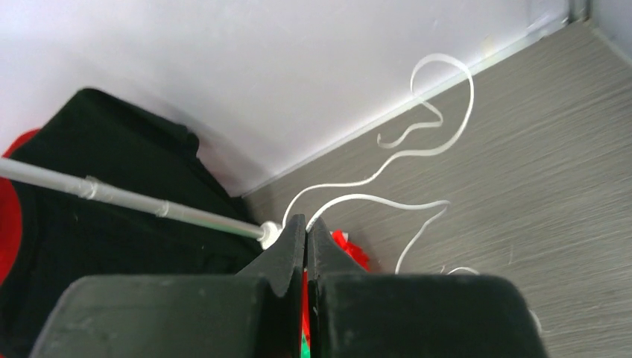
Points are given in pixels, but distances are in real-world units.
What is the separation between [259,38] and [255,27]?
1.9cm

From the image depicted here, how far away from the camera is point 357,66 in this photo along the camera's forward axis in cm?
56.5

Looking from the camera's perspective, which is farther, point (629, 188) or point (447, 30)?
point (447, 30)

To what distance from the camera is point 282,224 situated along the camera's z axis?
0.699m

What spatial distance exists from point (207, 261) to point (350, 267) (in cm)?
62.2

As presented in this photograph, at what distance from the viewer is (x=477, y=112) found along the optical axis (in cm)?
54.2

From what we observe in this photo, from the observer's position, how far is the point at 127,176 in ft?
1.648

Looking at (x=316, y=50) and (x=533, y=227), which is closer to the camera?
(x=533, y=227)

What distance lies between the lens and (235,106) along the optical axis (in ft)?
1.983

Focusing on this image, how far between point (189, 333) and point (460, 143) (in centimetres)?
57.5

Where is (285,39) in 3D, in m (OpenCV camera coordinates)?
(-0.043, -0.228, 0.508)

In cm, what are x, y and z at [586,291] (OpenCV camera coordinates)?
(32.1, 12.8, 37.4)

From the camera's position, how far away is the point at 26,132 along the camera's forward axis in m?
0.532

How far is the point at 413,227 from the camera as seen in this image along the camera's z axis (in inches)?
20.77

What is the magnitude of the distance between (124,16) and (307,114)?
1.098 ft

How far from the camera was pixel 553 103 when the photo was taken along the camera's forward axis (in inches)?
18.80

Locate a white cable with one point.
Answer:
(358,195)
